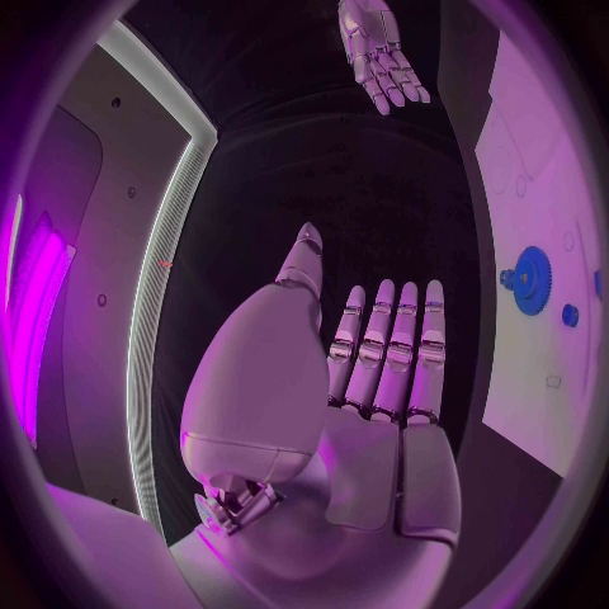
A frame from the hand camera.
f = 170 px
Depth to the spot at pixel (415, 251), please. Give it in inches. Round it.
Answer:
19 in
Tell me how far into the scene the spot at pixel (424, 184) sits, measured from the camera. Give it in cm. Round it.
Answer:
49 cm
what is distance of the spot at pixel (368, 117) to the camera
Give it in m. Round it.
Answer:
0.63 m
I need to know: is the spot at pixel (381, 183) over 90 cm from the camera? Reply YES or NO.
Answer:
NO
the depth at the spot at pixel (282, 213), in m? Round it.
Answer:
0.73 m
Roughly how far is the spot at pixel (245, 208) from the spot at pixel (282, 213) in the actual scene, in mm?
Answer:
274 mm
